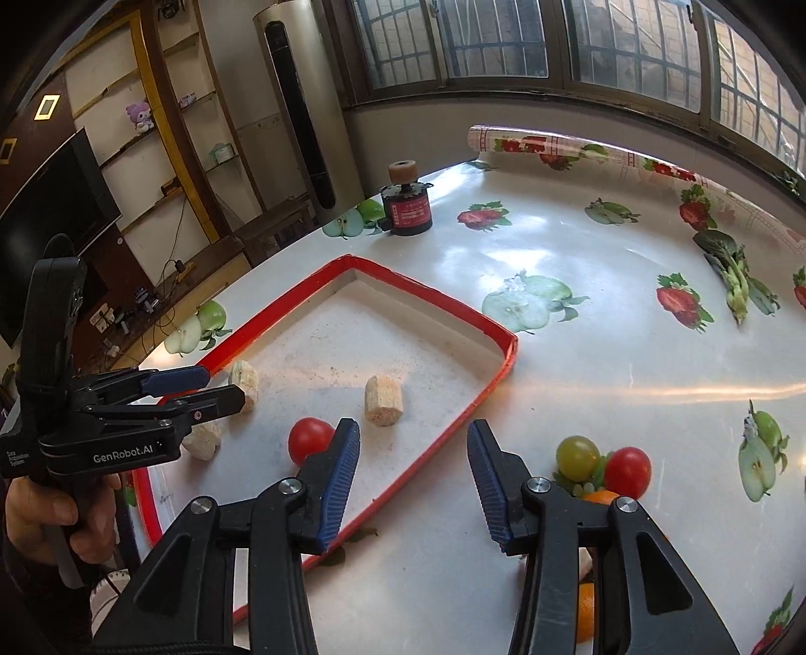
To bring the red tomato at (628, 471) to the beige chunk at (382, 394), should the robot move it toward the left or the right side of the image? Format: JSON
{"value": "left"}
Taking the beige chunk as the reference, is the red tomato at (628, 471) farther or closer from the camera's point of view? Format: JSON
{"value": "closer"}
Is the beige chunk too big across to fit between gripper fingers set to 10 mm? Format: JSON
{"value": true}
